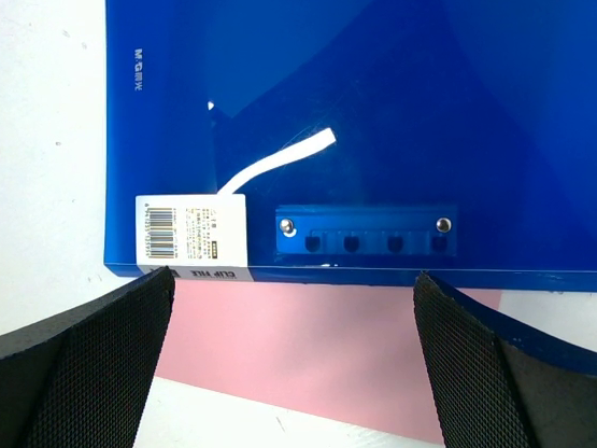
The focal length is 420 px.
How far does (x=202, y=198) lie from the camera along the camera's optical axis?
24.8 centimetres

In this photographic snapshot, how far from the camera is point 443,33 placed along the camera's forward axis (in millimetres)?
222

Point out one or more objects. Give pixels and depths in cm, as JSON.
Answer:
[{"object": "blue file", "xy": [395, 107], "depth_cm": 23.0}]

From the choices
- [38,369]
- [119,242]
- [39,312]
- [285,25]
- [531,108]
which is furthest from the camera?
[39,312]

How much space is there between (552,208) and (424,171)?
0.069 meters

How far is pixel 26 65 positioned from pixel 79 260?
13.4cm

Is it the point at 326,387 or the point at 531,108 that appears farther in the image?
the point at 326,387

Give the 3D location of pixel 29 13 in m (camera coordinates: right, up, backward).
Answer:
(-0.176, 0.138, -0.277)

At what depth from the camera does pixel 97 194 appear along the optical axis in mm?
277

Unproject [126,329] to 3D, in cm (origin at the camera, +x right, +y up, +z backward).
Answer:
(-4.6, -2.8, -11.3)

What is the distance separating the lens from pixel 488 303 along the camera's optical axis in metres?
0.233

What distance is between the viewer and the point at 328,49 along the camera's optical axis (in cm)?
23.5

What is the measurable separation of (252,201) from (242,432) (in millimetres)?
150

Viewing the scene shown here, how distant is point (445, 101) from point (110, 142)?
7.94 inches

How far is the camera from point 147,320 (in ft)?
0.415

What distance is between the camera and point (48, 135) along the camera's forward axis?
28.1 cm

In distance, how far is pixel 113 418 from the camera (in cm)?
10.5

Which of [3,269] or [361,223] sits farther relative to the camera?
[3,269]
